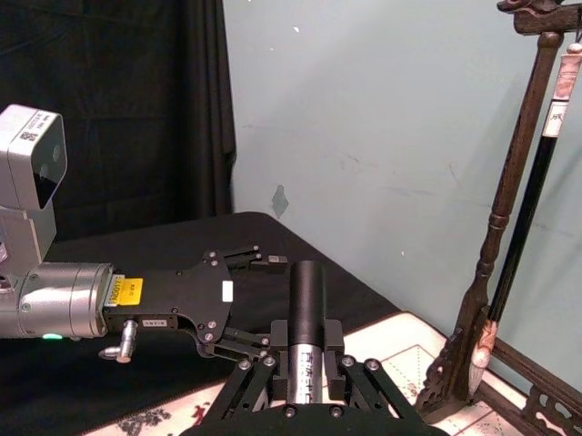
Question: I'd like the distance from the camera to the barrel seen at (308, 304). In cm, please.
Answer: 16.3 cm

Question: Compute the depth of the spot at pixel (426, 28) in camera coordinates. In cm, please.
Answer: 39.1 cm

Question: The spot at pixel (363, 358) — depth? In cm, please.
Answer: 39.7 cm

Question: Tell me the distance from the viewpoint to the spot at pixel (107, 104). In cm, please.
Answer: 77.3 cm

